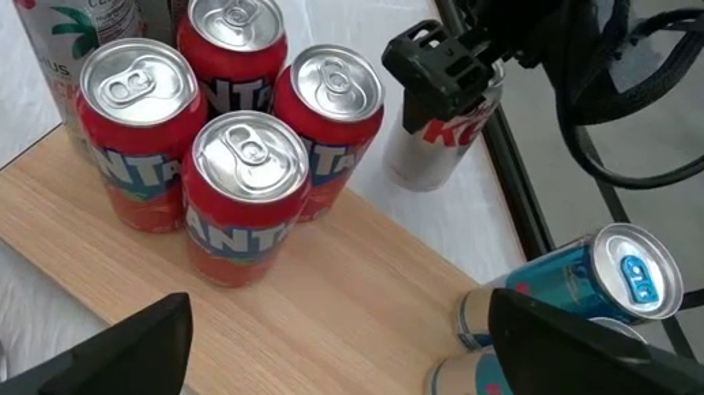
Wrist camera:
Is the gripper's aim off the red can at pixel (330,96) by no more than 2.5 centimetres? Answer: No.
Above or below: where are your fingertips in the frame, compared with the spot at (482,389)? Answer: Above.
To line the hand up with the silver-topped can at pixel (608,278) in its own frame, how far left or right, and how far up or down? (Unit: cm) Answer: Right by 14.7 centimetres; down by 3.9 centimetres.
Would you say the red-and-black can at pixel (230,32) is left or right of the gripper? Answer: Left.
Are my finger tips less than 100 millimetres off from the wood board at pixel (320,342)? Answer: No.
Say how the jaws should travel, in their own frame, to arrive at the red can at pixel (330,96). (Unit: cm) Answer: Right by 0.8 centimetres; up by 4.7 centimetres; forward by 16.0 centimetres.
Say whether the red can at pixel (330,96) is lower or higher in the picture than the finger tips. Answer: Higher.
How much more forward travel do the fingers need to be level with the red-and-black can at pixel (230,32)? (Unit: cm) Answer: 17.5 centimetres.
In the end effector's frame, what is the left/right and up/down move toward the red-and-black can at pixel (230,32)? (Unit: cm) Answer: Left by 4.7 centimetres; up by 8.0 centimetres.
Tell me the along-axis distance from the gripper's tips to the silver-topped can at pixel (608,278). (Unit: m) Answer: 0.107 metres.
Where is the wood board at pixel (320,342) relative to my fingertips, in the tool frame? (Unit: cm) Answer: Right by 0.7 centimetres; down by 12.0 centimetres; forward by 17.5 centimetres.
